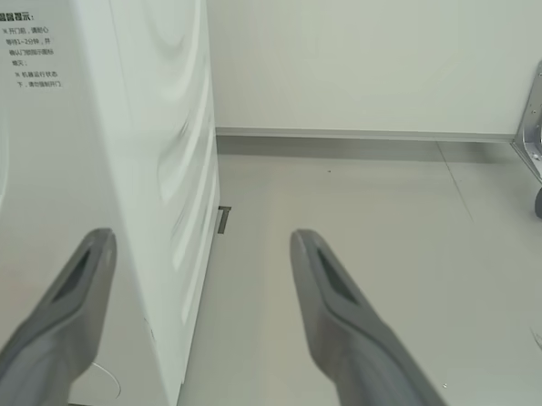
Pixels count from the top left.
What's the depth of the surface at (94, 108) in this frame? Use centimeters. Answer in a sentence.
The z-distance from the camera to the surface at (94, 108) is 27.3 centimetres.
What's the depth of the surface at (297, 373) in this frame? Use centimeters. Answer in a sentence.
The z-distance from the camera to the surface at (297, 373) is 58.6 centimetres.
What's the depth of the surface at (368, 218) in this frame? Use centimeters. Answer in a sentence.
The z-distance from the camera to the surface at (368, 218) is 86.3 centimetres.
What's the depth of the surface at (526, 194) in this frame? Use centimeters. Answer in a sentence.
The z-distance from the camera to the surface at (526, 194) is 93.0 centimetres.
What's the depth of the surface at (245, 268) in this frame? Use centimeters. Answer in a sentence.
The z-distance from the camera to the surface at (245, 268) is 74.3 centimetres.
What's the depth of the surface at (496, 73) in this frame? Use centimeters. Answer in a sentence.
The z-distance from the camera to the surface at (496, 73) is 88.9 centimetres.
